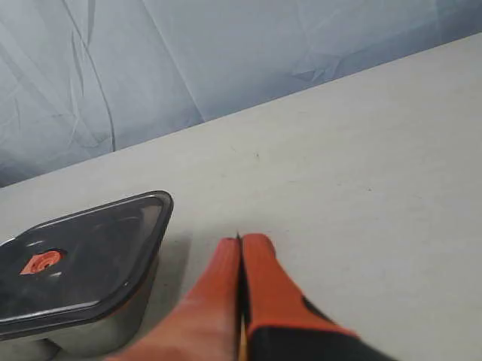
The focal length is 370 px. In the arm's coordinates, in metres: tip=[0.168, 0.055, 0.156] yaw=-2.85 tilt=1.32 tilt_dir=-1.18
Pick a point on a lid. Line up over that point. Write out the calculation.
Lid: pixel (72, 268)
Going straight down, the gripper lands: below the image
Offset right in the image ~ -0.208 m
Offset up in the image ~ 0.149 m
Image right, in the arm's axes = (cos(yaw), sin(yaw)) = (cos(-2.85), sin(-2.85)) = (-0.958, -0.287)
Image up, in the arm's axes = (-sin(yaw), cos(yaw)) = (0.287, -0.958)
Move = offset right * image right + offset up * image up = -0.208 * (-0.958, -0.287) + 0.149 * (0.287, -0.958) = (0.242, -0.083) m
Goal = tip + move = (0.168, 0.055) + (0.242, -0.083) = (0.410, -0.028) m
Distance to move = sqrt(0.242**2 + (-0.083)**2) = 0.256 m
Already lined up (within 0.02 m)? 0.256 >= 0.02, so no
